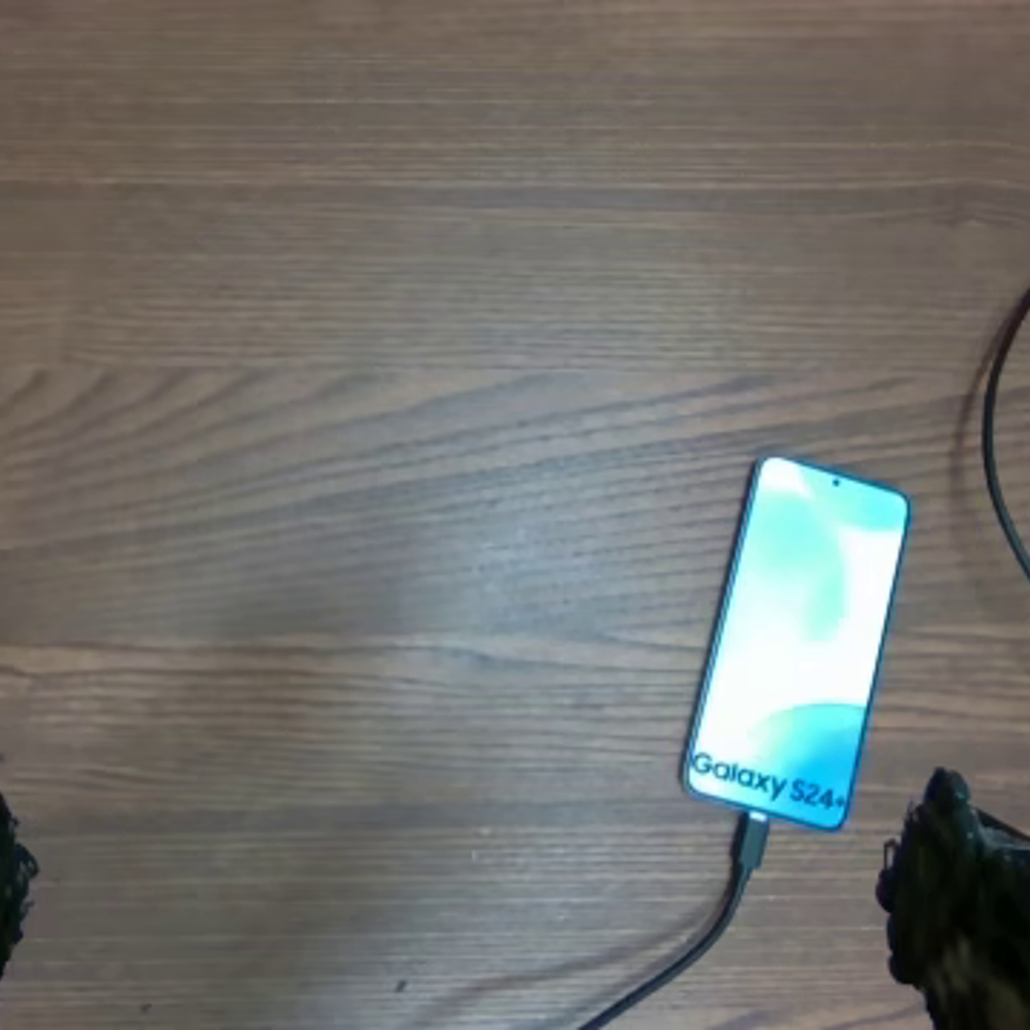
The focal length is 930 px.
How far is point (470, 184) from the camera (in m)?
0.444
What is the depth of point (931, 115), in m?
0.471
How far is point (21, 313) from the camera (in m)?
0.417
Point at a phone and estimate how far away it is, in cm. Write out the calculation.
Pixel: (805, 610)
Edge pixels: (760, 811), (841, 475)
Apparent span = sqrt((841 - 760)^2 + (811 - 475)^2) = 346 px
Real span: about 15.6 cm
Depth = focal length * real span / apparent span = 930 * 15.6 / 346 = 41.9 cm
